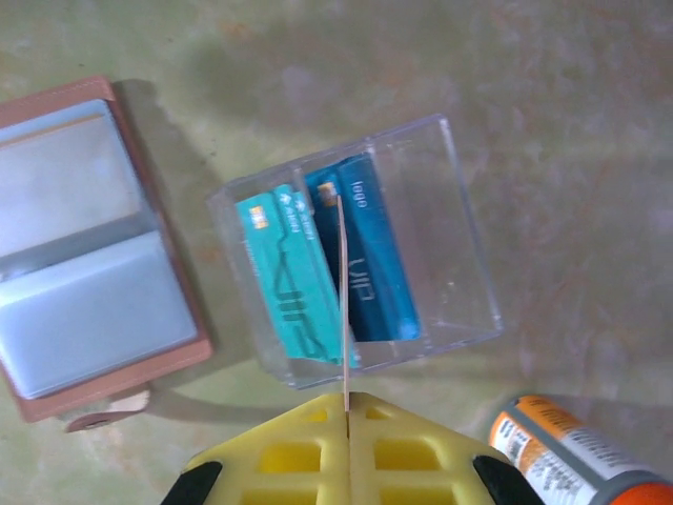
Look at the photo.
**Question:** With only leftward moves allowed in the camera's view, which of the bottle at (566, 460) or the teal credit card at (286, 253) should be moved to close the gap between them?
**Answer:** the bottle

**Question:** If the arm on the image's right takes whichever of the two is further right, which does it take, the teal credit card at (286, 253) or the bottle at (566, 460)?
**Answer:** the bottle

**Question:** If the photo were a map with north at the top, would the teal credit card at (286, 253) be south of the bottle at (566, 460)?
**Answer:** no

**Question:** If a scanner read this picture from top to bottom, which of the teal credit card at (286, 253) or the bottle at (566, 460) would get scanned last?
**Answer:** the bottle

